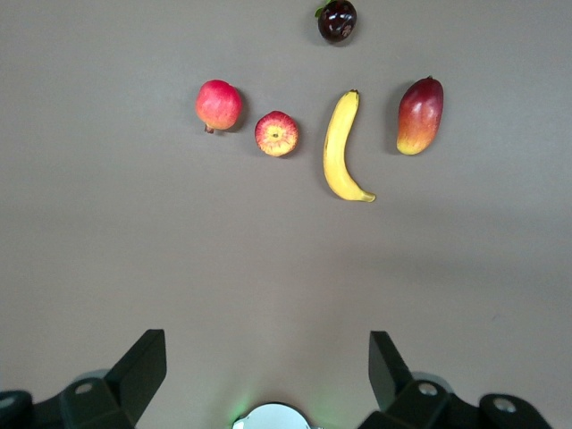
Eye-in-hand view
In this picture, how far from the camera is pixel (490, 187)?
60.6cm.
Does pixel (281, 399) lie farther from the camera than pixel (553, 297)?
Yep.
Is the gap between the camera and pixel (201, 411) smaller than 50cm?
Nope.
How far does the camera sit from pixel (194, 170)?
65.2cm.
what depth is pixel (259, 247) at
67.0cm.
